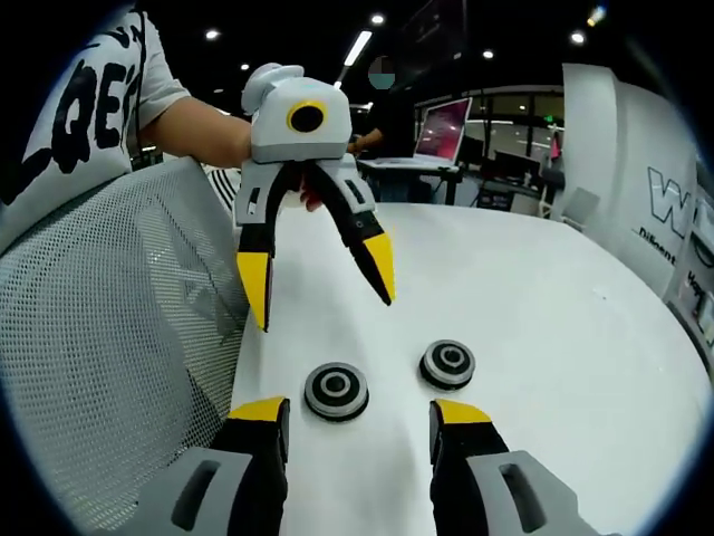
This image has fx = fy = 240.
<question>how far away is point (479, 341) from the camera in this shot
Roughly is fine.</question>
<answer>Depth: 204 millimeters.</answer>
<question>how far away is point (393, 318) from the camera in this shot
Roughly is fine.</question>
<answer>Depth: 229 millimeters.</answer>
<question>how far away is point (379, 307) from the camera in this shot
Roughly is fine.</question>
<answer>Depth: 242 millimeters.</answer>
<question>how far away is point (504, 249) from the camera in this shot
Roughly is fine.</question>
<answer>Depth: 400 millimeters.</answer>
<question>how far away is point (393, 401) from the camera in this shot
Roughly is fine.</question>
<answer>Depth: 154 millimeters.</answer>
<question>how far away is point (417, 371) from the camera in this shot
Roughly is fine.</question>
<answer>Depth: 177 millimeters.</answer>
